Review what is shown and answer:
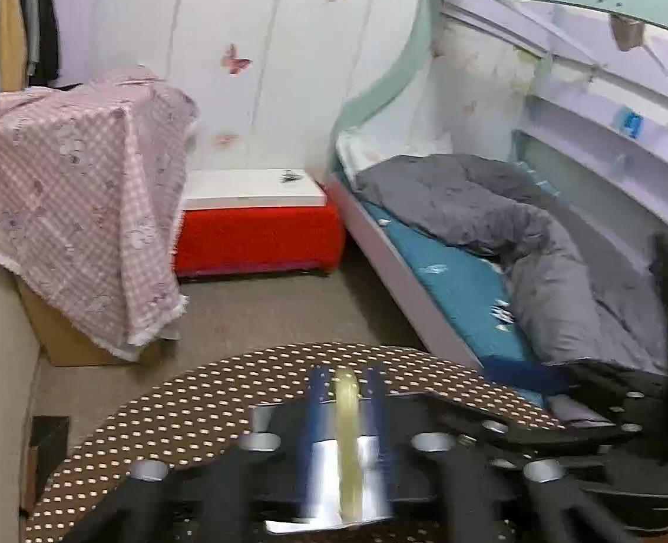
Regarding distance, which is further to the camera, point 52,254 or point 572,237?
point 572,237

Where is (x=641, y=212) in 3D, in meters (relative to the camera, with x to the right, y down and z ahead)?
(1.410, -0.286, 1.218)

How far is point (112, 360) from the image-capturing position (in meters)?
1.012

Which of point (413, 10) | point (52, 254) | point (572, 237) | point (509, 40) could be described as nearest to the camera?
point (52, 254)

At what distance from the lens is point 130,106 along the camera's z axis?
0.660 meters

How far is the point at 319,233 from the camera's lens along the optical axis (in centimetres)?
147.9

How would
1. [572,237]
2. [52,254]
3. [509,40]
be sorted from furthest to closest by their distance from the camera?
[509,40] → [572,237] → [52,254]

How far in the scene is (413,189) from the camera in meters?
1.333

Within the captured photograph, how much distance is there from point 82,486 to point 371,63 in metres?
1.690

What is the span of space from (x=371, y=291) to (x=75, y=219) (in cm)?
122.8

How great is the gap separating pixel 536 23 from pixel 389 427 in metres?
1.694

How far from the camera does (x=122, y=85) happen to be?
2.911 feet

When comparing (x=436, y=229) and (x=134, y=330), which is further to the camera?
(x=436, y=229)

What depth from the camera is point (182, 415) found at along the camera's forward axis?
27.7 centimetres

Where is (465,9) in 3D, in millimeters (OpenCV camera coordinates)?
(603, -1243, 1307)

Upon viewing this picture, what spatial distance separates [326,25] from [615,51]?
4.794ft

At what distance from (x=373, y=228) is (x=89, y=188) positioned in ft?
3.076

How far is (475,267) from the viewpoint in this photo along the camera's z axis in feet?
3.695

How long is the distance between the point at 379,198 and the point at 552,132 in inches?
46.85

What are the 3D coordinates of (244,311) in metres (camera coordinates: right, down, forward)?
(-0.345, 0.154, 1.373)

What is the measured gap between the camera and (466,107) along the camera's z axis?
66.55 inches

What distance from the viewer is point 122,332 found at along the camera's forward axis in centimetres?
89.9

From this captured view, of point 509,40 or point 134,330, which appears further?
point 509,40
